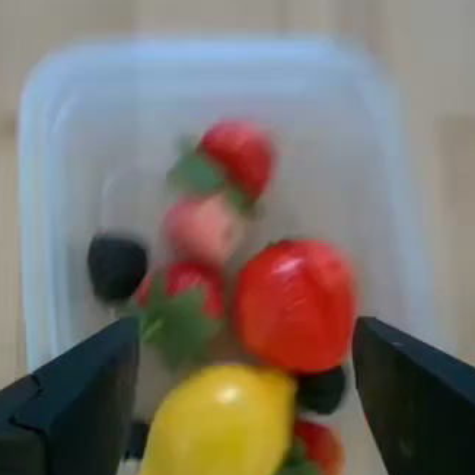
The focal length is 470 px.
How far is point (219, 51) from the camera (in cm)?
19.3
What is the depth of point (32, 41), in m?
0.205
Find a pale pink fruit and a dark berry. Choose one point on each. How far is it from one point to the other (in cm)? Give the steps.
Pale pink fruit: at (203, 225), depth ≈ 16.6 cm
Dark berry: at (118, 260), depth ≈ 17.5 cm
Gap in the image plane ≈ 3.4 cm
Depth gap = 17.5 - 16.6 = 0.9 cm
Distance = sqrt(gap in the image plane^2 + depth gap^2) = sqrt(3.4^2 + 0.9^2) = 3.5 cm
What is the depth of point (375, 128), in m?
0.216
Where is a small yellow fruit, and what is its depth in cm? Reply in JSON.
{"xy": [219, 443], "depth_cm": 13.8}
